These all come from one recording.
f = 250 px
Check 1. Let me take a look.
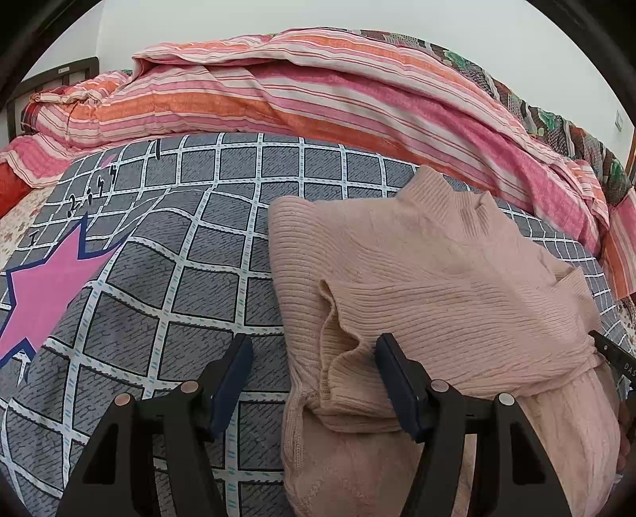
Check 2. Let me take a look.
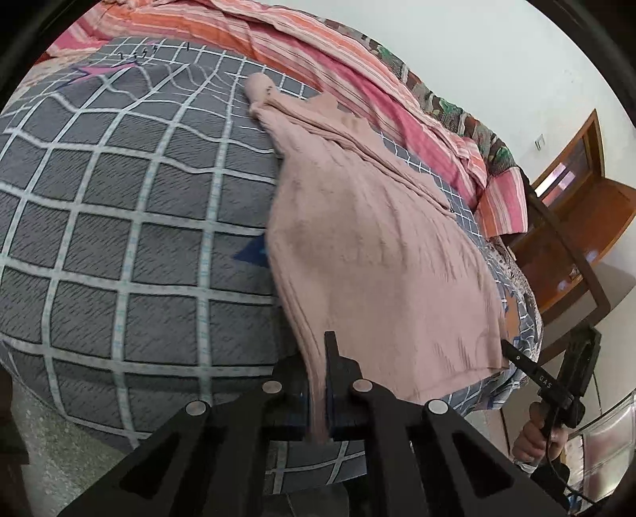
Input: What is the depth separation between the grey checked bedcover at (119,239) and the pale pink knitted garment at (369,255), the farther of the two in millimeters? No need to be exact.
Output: ~69 millimeters.
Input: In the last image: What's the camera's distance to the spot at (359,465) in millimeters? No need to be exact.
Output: ~145 millimeters.
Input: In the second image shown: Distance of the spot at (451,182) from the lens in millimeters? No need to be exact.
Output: ~616 millimeters.
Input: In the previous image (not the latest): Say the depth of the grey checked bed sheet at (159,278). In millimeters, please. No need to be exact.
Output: ~122 millimeters.
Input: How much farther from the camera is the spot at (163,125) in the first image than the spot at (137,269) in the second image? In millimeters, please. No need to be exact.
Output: 175 millimeters.
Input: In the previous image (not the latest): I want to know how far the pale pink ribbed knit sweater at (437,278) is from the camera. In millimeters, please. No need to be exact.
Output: ~155 millimeters.
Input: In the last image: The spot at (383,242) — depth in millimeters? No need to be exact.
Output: ~174 millimeters.
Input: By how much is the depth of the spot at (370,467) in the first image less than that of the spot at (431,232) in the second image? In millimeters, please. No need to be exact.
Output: 172 millimeters.
